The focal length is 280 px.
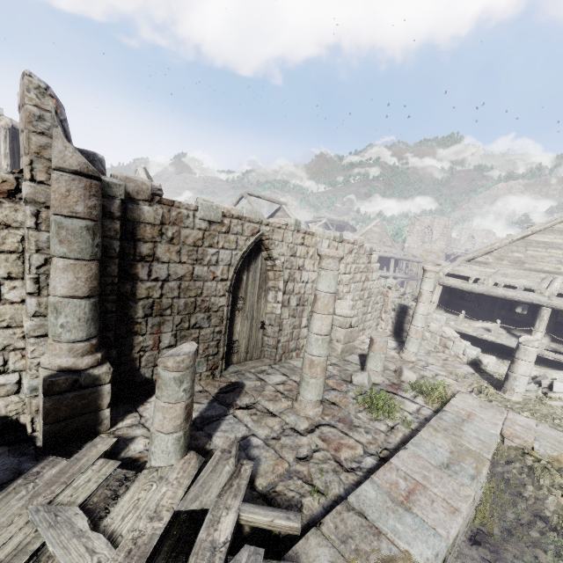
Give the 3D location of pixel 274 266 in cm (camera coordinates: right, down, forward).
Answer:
(-20, -48, 873)

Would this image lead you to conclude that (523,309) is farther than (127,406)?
Yes

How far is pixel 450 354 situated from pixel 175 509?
13261 millimetres

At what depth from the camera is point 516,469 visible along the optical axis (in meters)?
6.31

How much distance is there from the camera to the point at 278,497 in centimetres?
452

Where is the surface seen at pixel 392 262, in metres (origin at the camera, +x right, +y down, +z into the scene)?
(12.90, -2.19, 32.62)

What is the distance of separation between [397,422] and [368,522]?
3.51 metres

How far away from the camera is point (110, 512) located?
3557 millimetres

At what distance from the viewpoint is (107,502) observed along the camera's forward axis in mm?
3680

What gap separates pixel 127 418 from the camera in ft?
19.1

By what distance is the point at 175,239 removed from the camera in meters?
6.30

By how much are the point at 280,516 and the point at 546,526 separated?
511 cm

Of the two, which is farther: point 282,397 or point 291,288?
point 291,288

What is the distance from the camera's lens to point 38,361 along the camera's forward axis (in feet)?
15.8

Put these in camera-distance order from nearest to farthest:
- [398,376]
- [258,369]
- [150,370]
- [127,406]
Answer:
[127,406]
[150,370]
[258,369]
[398,376]

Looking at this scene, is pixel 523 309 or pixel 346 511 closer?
pixel 346 511

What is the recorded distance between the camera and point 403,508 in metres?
4.26

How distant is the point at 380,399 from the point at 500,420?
10.1 ft

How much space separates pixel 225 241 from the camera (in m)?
7.24

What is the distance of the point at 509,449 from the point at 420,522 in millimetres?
4560

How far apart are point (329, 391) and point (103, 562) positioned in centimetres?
612

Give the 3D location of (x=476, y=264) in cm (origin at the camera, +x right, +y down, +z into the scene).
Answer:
(1127, -99, 1628)

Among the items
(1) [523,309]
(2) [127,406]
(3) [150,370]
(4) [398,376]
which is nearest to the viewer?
(2) [127,406]
